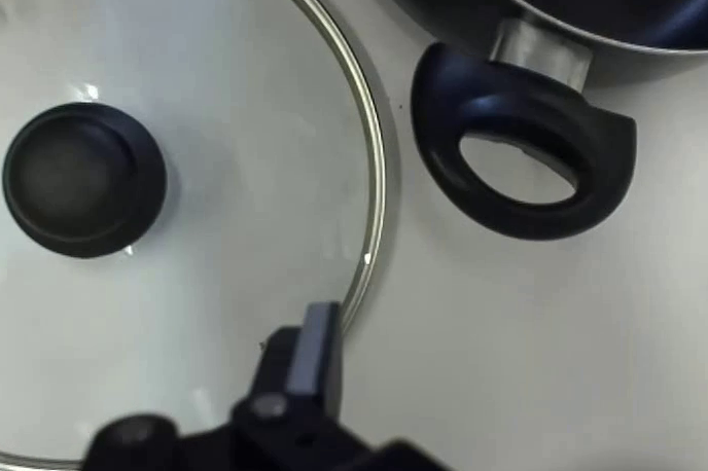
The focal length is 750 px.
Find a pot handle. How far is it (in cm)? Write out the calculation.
Pixel: (526, 145)
Endpoints: (411, 112), (625, 194)
Apparent size = sqrt((625 - 411)^2 + (194 - 112)^2) = 229 px
Real size: about 7.6 cm
Distance = focal length * real size / apparent size = 750 * 7.6 / 229 = 24.9 cm
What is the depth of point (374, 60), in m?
0.35
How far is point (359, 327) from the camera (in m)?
0.35
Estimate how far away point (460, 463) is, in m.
0.36
